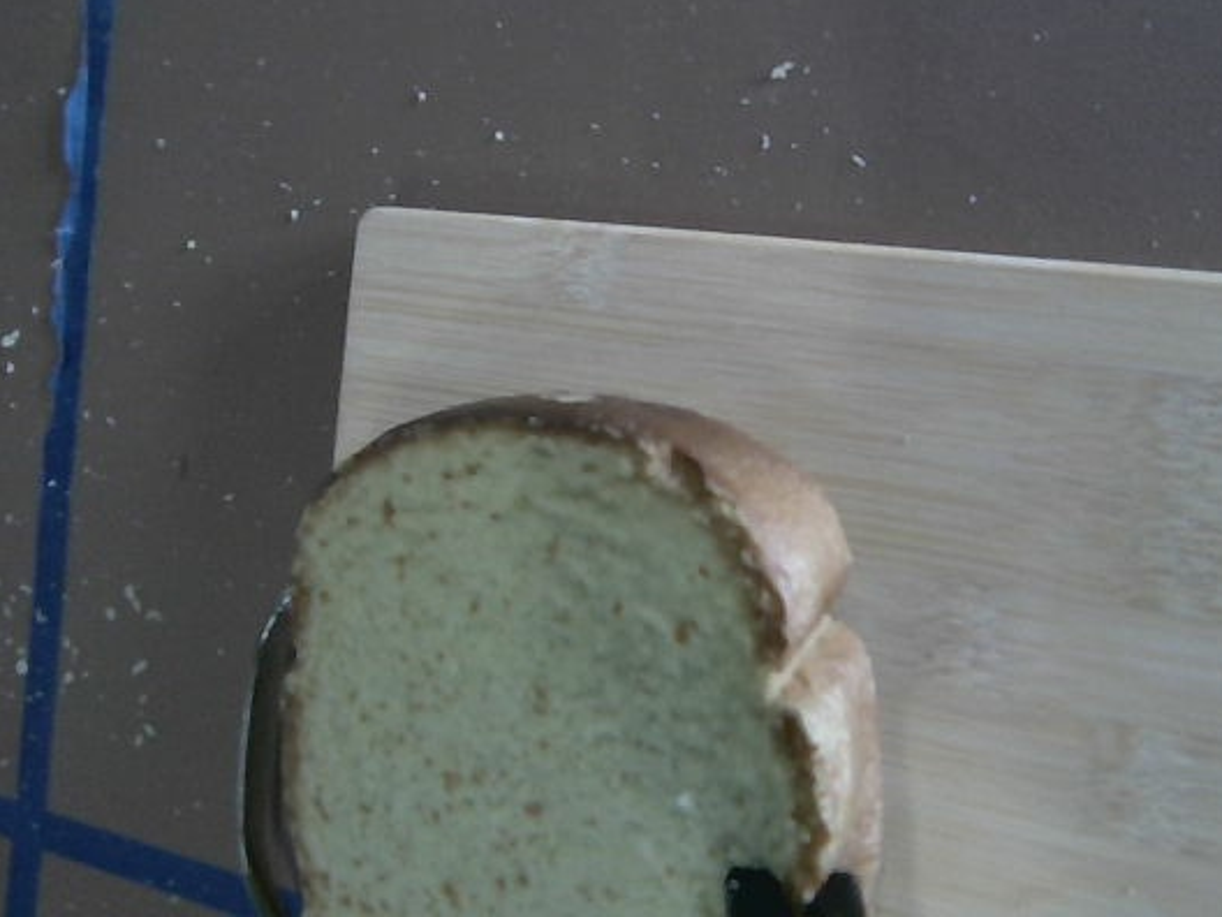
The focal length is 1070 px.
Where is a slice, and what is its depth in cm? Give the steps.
Location: (577, 686)
Edge pixels: (297, 657), (866, 657)
Span in the image = 866 − 297 = 569 px
Real span ≈ 8.3 cm
Depth = focal length × real span ÷ span in the image = 1070 × 8.3 ÷ 569 = 15.6 cm
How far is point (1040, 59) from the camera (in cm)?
19.6
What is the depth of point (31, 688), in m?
0.269
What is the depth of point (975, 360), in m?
0.184
